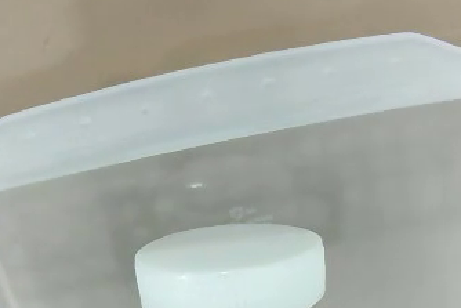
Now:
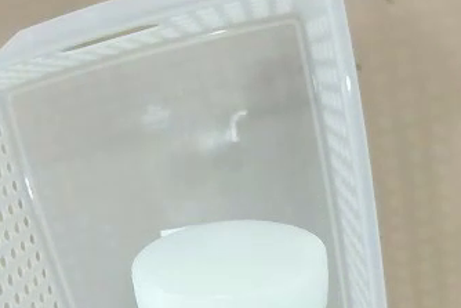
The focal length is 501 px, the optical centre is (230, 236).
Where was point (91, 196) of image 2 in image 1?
out of view
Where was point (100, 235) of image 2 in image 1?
out of view
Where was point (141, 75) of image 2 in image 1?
[221, 151]
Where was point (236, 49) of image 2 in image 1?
[393, 113]
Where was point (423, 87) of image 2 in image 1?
out of view
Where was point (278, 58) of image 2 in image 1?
[455, 133]
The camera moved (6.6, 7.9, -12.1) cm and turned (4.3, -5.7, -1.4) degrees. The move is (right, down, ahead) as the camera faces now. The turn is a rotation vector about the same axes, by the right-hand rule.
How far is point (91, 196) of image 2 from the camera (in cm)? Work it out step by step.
In image 1: out of view, so can't triangulate
Depth by eye: about 30.6 cm
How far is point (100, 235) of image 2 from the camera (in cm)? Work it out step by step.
In image 1: out of view, so can't triangulate
Depth by eye: about 31.4 cm
